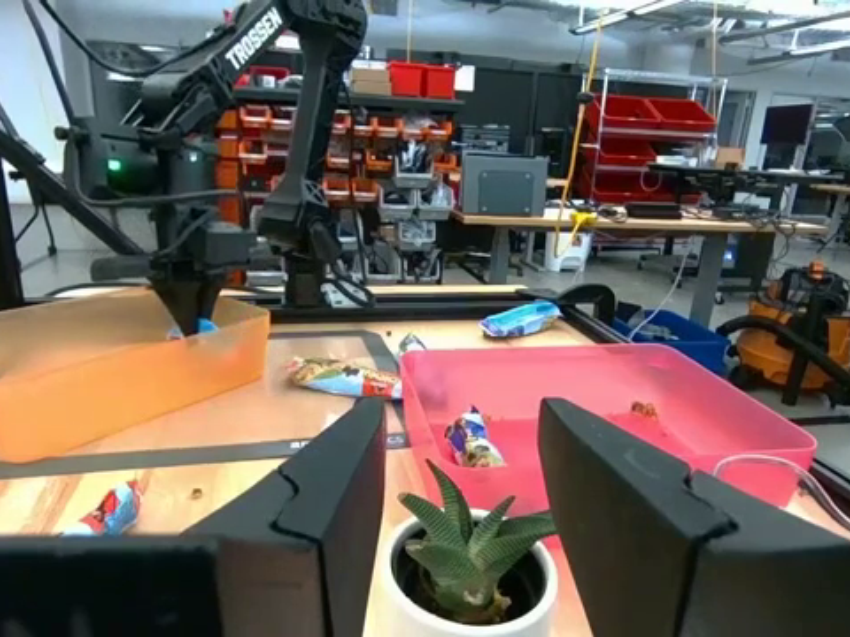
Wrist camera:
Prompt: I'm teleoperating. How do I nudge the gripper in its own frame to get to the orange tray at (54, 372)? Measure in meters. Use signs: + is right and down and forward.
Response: (-0.269, 0.125, 0.278)

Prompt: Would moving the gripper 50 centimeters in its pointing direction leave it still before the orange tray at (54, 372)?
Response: nope

